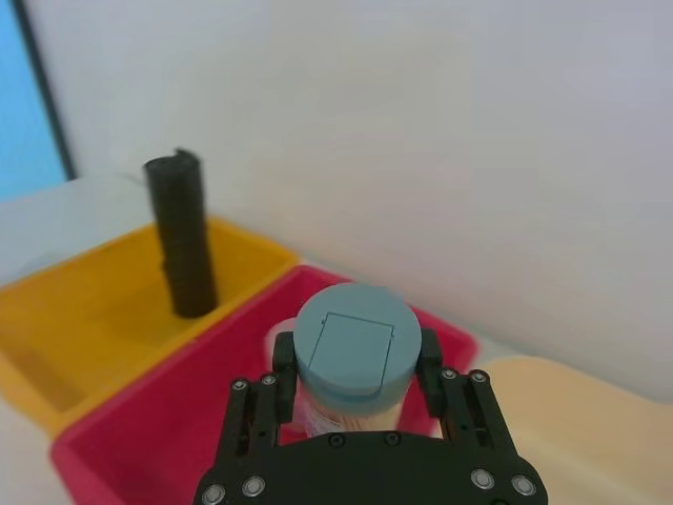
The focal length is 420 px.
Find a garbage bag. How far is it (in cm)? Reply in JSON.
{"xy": [184, 237], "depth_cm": 37.8}
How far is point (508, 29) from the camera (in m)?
0.320
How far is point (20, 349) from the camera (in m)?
0.374
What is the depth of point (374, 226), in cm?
47.1
